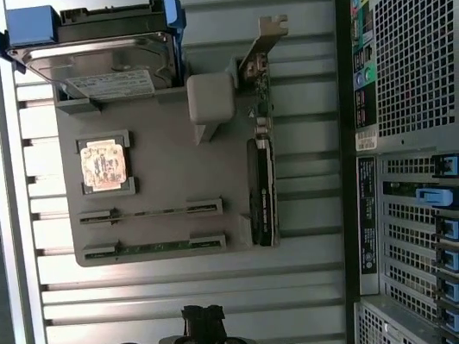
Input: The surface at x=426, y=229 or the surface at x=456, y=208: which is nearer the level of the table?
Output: The surface at x=426, y=229.
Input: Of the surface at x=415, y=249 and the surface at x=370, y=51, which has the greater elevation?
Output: The surface at x=415, y=249.
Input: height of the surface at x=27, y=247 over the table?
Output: ~0.0cm.
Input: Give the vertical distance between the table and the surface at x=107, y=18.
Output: ~15.6cm.
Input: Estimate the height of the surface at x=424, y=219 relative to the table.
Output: ~8.6cm.
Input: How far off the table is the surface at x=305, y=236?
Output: ~0.0cm.
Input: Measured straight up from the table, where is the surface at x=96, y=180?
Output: ~2.3cm.
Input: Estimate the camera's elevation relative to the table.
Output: ~36.1cm.
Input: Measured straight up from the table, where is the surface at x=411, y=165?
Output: ~6.9cm.
